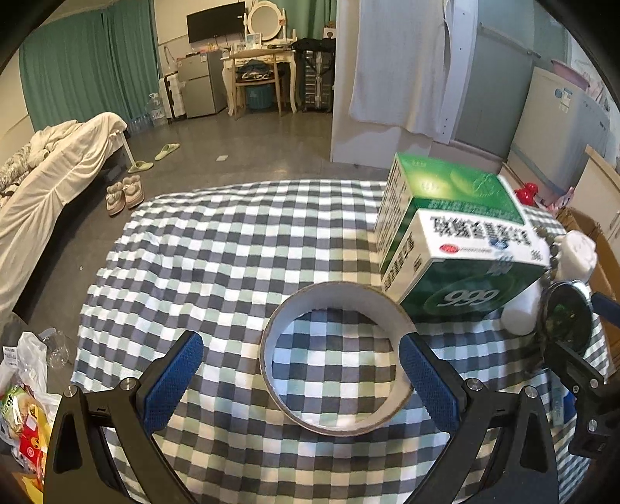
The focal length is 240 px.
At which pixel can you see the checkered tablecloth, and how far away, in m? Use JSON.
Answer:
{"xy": [217, 252], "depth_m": 0.178}

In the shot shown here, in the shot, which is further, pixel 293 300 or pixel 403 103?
pixel 403 103

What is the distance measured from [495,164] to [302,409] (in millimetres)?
1829

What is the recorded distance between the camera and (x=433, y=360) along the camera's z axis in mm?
80

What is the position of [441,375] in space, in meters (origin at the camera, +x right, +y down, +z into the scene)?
(0.052, 0.040, 0.071)

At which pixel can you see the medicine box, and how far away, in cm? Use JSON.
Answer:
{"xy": [457, 240], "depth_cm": 8.8}

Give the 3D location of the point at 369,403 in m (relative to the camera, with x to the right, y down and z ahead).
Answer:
(0.039, 0.078, 0.116)

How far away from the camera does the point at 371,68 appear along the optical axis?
831 millimetres

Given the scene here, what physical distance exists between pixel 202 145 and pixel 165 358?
6.640 feet

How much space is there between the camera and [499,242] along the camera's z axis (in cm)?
8.6

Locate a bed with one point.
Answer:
(50, 174)

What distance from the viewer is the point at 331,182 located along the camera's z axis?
0.23m

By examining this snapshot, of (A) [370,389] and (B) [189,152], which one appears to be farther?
(B) [189,152]

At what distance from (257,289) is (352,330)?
0.226 ft

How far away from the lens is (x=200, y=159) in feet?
4.91

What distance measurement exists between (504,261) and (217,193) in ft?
0.78

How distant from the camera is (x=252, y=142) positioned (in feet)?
5.27

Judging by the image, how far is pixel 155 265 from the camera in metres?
0.17

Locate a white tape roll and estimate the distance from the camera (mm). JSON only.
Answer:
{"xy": [336, 359], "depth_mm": 133}

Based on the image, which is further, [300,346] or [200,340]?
[300,346]

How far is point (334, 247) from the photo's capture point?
0.586 feet
